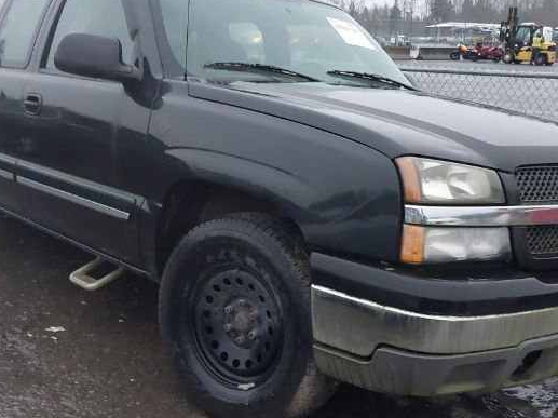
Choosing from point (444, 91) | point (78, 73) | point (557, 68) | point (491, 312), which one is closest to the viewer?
point (491, 312)

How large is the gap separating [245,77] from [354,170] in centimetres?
110

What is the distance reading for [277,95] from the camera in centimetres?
288

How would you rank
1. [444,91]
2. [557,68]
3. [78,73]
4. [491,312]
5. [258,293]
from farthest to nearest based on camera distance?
[557,68] → [444,91] → [78,73] → [258,293] → [491,312]

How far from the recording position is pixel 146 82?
320 centimetres

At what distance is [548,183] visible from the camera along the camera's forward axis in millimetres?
2553

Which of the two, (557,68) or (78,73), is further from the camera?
(557,68)

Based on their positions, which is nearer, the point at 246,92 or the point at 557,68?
the point at 246,92

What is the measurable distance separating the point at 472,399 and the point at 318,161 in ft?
4.95

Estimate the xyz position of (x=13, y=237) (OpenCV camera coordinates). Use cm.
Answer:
(-202, 21, 543)

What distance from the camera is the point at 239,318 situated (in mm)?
2819

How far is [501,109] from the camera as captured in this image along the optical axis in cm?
337

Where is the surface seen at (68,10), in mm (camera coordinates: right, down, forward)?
(-1173, -1106, 3998)

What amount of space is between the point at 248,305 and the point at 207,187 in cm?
55

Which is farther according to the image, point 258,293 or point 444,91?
point 444,91

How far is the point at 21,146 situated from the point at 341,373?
2419 mm

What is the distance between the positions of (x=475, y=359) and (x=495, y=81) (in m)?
10.8

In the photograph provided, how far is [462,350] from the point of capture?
2294mm

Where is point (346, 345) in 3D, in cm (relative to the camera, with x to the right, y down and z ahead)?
(23, 46, 241)

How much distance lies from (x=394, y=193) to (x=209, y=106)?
95cm

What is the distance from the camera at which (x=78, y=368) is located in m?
3.39

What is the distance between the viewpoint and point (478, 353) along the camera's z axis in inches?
91.3

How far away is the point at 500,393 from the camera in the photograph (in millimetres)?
3348
